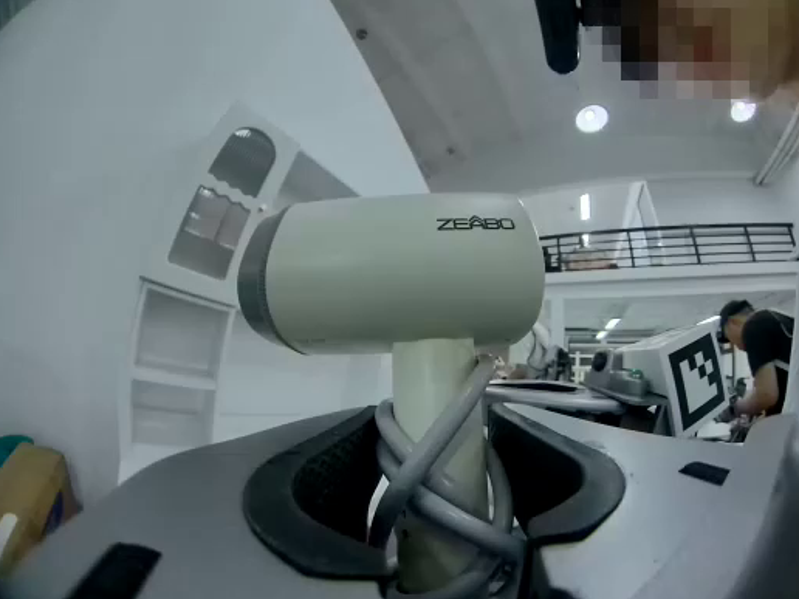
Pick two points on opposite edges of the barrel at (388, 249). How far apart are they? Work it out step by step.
Real size ≈ 5.5 cm
Endpoints: (386, 197), (394, 342)
Size in pixels = sqrt((394 - 386)^2 + (342 - 197)^2) = 145 px
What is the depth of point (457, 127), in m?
4.383
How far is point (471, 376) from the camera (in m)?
0.079
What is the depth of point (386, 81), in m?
3.469
